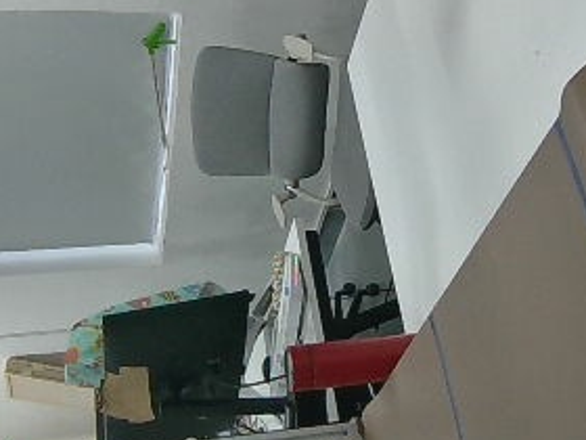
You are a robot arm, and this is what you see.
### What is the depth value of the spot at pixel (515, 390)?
approx. 36.9 inches

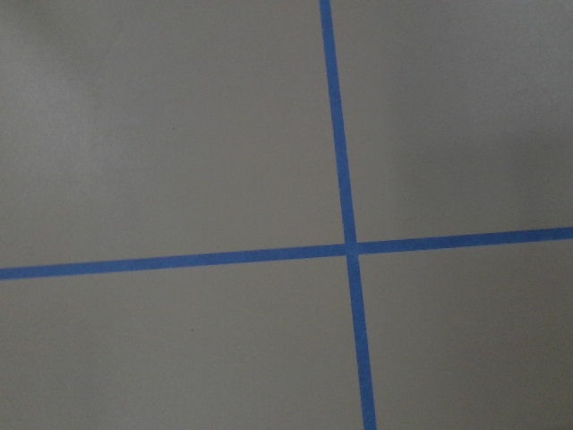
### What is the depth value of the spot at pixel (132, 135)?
approx. 14.1 inches

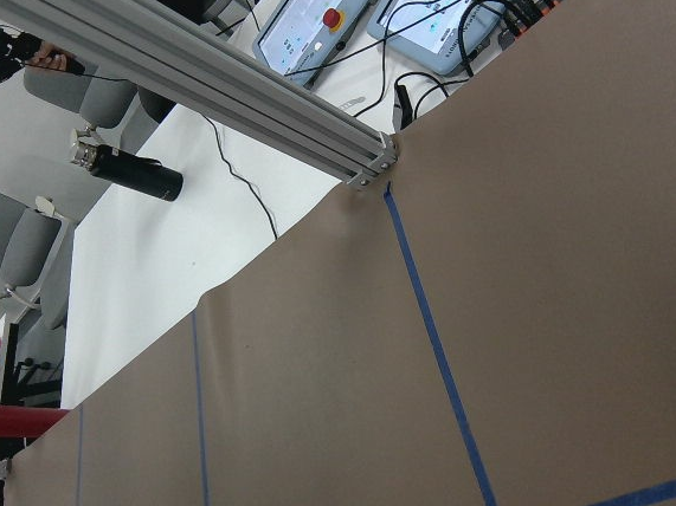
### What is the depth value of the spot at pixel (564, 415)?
approx. 16.2 inches

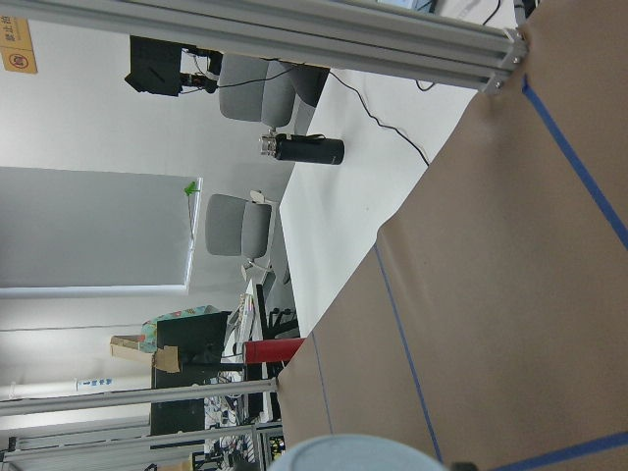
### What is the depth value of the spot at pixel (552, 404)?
approx. 18.3 inches

